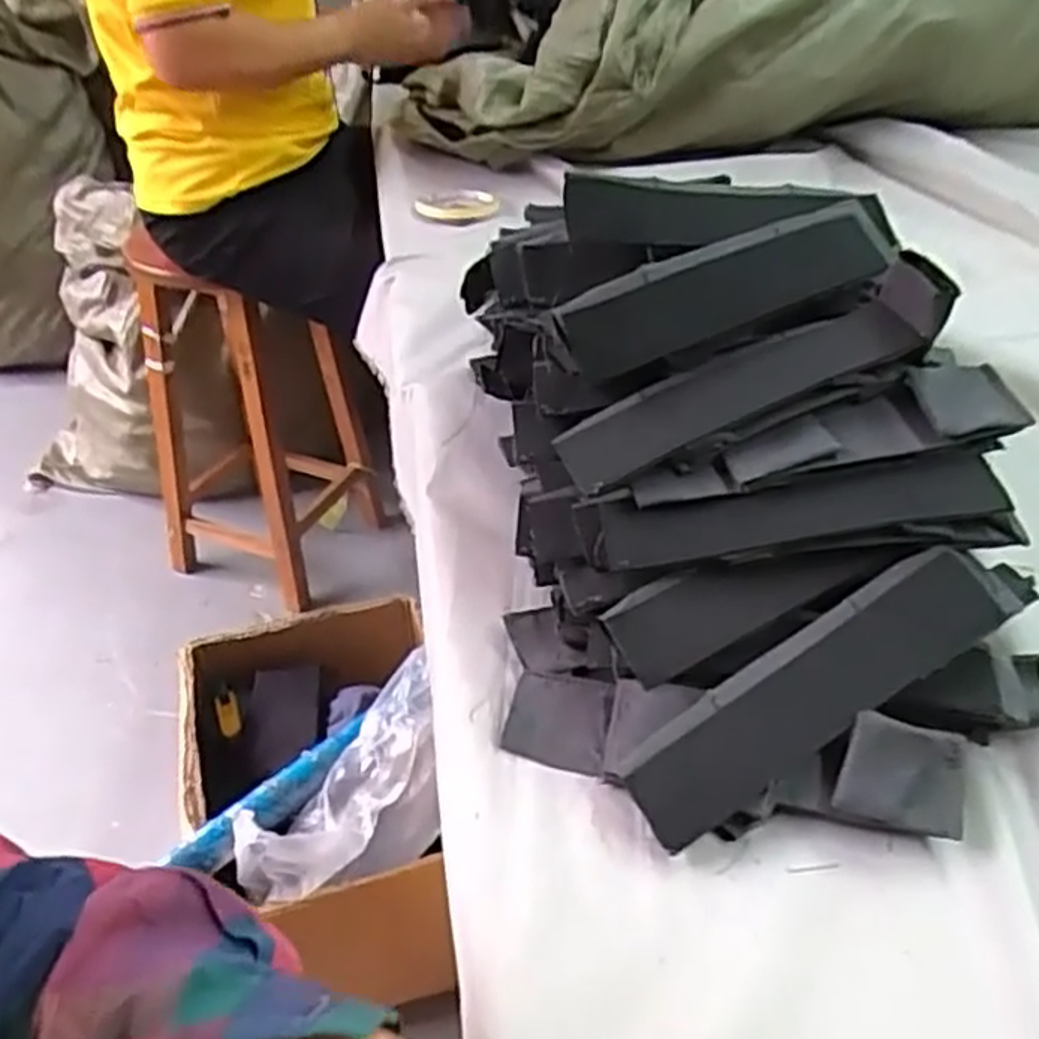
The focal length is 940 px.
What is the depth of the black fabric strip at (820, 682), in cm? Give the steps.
Opposite edges: (642, 813), (991, 569)
Actual size ≈ 18.9 cm
Apparent size = √((991 - 642)² + (813 - 569)²) = 426 px
Depth = focal length × actual size / apparent size = 940 × 18.9 / 426 = 41.7 cm
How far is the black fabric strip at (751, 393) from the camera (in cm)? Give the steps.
Opposite edges: (564, 466), (898, 317)
Actual size ≈ 17.8 cm
Apparent size = √((898 - 564)² + (466 - 317)²) = 366 px
Depth = focal length × actual size / apparent size = 940 × 17.8 / 366 = 45.7 cm
